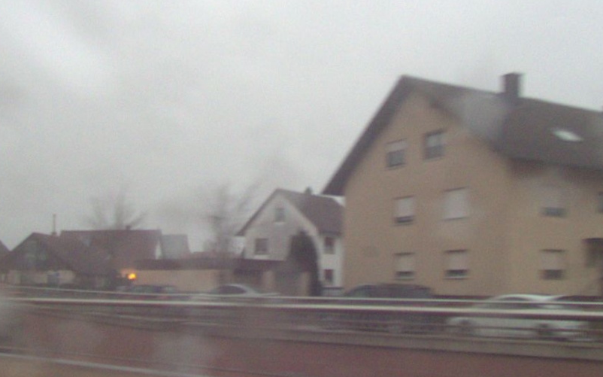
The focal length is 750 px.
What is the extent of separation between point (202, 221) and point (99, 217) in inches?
230

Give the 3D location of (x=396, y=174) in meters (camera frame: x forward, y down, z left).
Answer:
(37.83, -0.61, -4.62)

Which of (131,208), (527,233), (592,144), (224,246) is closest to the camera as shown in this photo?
(224,246)

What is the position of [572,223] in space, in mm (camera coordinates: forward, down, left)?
(33621, 1517, -11641)

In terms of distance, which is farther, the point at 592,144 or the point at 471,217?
the point at 592,144

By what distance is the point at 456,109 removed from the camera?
3504 centimetres

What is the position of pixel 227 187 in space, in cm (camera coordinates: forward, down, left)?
(2365, -2, 236)

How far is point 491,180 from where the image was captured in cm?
3256

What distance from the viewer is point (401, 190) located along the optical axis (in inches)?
1477

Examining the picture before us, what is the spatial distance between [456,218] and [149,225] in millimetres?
14133

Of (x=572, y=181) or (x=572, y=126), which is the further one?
(x=572, y=126)

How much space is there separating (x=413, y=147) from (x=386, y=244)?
482 cm

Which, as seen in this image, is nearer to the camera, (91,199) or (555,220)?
(91,199)

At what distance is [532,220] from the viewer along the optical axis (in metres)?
32.2

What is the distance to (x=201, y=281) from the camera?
1408 inches

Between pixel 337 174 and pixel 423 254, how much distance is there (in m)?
7.49

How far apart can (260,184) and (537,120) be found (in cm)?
1904

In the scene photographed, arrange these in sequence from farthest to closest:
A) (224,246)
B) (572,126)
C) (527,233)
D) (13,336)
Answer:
(572,126)
(527,233)
(224,246)
(13,336)

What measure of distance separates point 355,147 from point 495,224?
32.4 ft

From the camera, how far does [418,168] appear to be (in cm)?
3656

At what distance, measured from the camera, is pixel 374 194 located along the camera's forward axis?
129 feet

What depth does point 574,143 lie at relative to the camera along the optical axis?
35948 millimetres

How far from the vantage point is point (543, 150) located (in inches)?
1306
